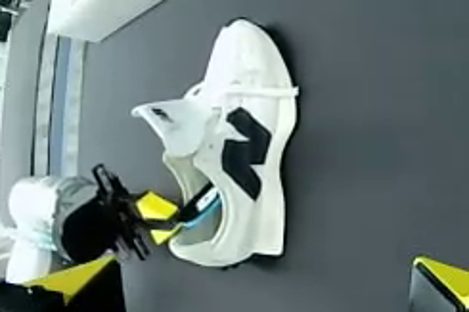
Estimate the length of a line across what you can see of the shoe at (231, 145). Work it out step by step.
Real span ≈ 14.9 cm
Edge pixels: (166, 163), (293, 128)
Apparent span = √((293 − 166)² + (163 − 128)²) = 132 px
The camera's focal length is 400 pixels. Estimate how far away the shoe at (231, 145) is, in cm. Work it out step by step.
Distance = focal length × real span / apparent span = 400 × 14.9 / 132 = 45.2 cm
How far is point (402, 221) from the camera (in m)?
0.36
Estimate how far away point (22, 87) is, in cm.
173.0
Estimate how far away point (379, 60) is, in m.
0.39
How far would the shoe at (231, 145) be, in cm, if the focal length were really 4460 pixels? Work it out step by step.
Distance = focal length × real span / apparent span = 4460 × 14.9 / 132 = 503.4 cm
